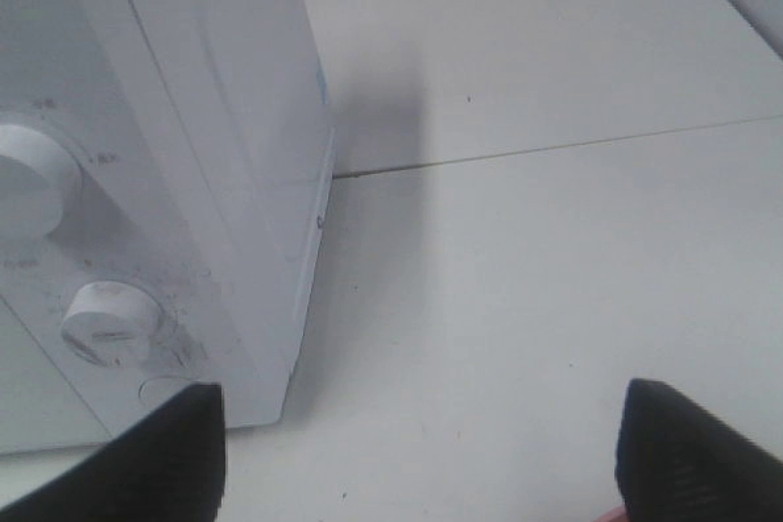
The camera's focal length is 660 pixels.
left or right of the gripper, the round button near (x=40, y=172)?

Left

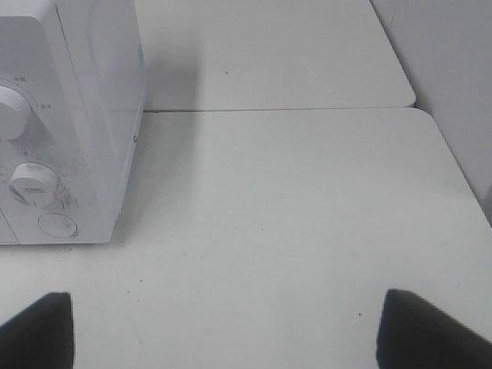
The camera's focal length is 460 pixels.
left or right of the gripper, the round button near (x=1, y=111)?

Left

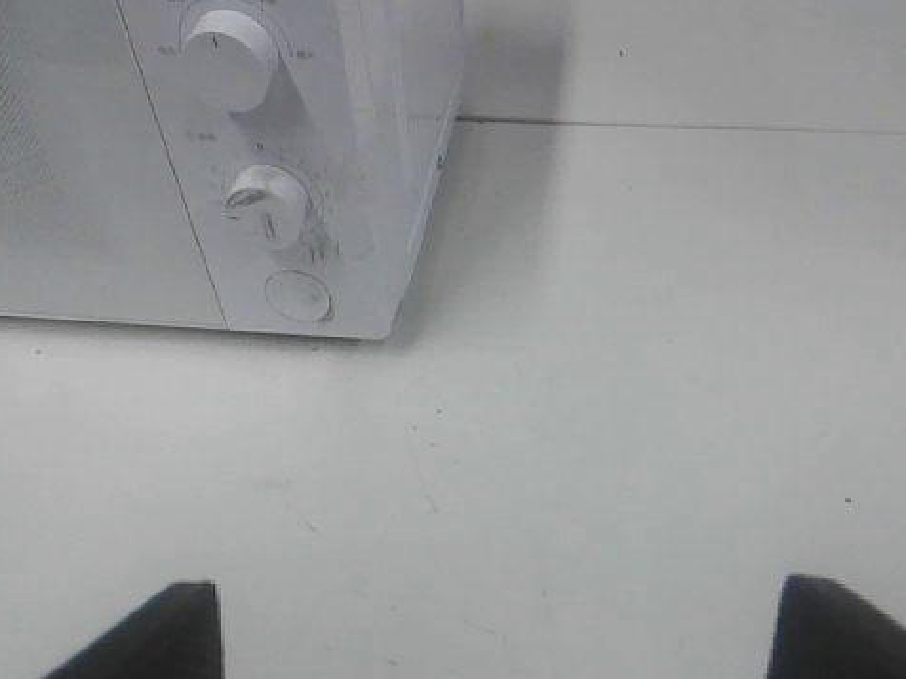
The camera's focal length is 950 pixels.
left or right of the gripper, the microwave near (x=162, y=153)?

Left

